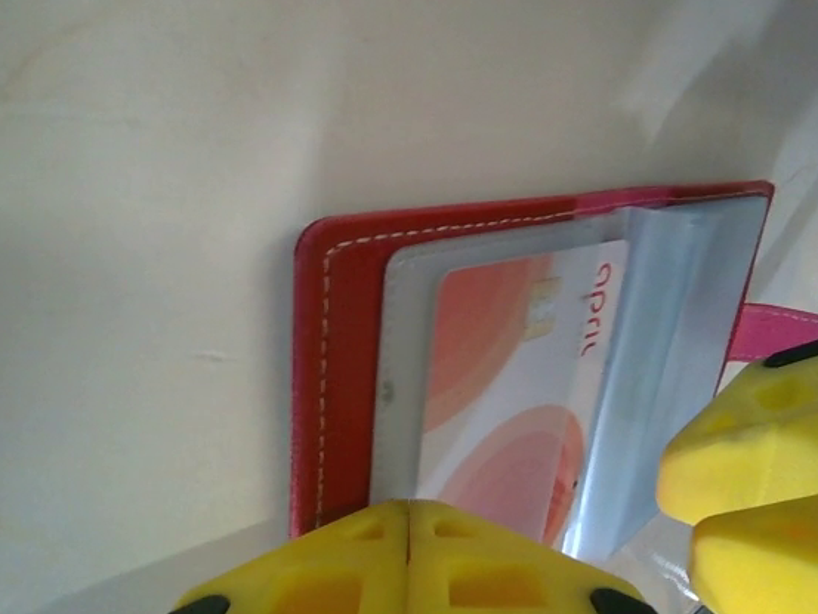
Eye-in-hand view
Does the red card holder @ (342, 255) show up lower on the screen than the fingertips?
no
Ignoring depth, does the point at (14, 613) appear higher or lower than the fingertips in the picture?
lower
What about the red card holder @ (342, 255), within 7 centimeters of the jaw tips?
yes
